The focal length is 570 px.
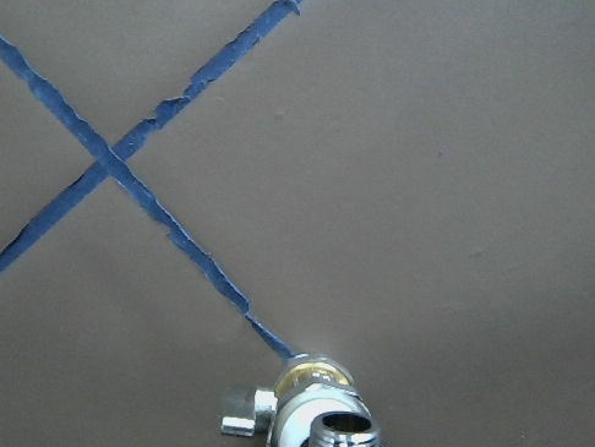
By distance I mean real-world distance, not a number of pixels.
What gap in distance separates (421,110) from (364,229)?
71mm

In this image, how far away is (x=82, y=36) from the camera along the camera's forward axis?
0.960 ft

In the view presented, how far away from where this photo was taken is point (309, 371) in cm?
27.4

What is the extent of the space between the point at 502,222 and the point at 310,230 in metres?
0.102

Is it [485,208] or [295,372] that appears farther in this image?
[485,208]

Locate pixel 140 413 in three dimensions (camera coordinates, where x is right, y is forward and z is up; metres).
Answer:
(-0.079, 0.287, -0.096)

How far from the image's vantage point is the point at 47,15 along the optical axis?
29.2 centimetres

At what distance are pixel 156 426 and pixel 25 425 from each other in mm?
65

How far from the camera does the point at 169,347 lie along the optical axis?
0.289 m

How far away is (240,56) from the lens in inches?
11.68

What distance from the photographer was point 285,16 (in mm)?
299

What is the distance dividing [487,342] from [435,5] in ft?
0.596

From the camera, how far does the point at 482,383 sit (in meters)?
0.297

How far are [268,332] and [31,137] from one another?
0.517ft

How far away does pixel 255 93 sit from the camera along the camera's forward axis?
29.6cm

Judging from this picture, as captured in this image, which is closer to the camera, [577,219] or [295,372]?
[295,372]

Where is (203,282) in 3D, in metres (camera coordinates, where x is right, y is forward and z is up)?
(-0.048, 0.291, -0.030)

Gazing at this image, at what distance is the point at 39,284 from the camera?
28.7cm

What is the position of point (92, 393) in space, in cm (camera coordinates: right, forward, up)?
(-10.3, 28.6, -8.6)

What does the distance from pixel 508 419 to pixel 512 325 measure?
49 millimetres
